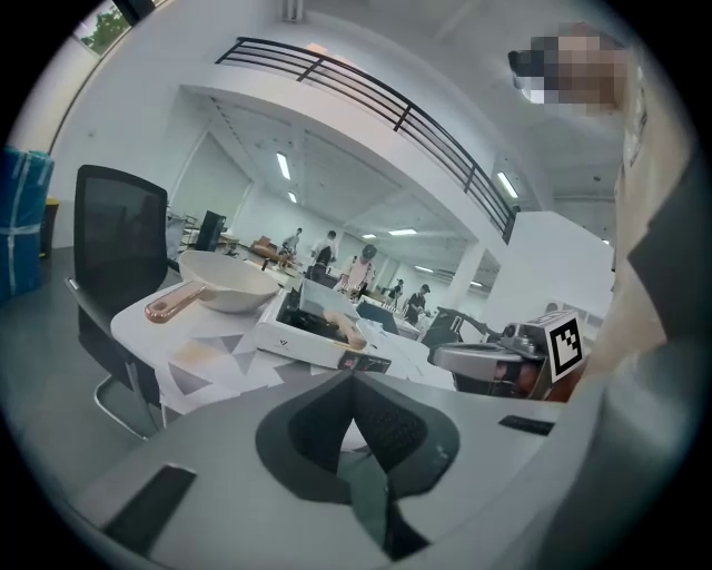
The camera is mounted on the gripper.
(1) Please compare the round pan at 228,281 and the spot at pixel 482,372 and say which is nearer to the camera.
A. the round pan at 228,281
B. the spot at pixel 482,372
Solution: B
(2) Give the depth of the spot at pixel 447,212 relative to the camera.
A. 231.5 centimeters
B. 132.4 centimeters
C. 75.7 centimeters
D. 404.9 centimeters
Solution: A
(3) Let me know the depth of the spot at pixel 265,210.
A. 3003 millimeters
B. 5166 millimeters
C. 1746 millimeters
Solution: B
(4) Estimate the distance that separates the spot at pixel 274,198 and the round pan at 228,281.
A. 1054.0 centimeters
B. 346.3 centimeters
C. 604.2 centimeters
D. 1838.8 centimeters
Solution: C
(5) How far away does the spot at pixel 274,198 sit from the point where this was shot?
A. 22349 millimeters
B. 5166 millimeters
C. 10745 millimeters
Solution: B
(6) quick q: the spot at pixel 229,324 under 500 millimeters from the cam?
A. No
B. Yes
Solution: B
